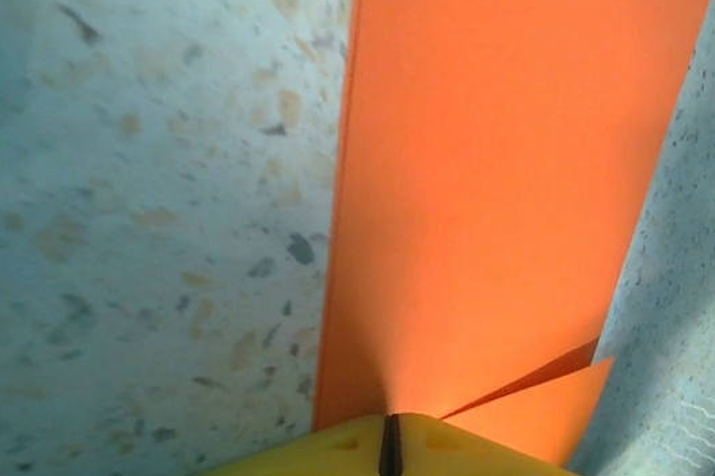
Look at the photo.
* **estimated depth of the thin bright-orange creased paper sheet at (523, 49) (millimetres):** 88
* **left-right and up-down from the gripper axis to the thin bright-orange creased paper sheet at (523, 49) (millimetres; use signs: + is left and up):** [-22, 62]
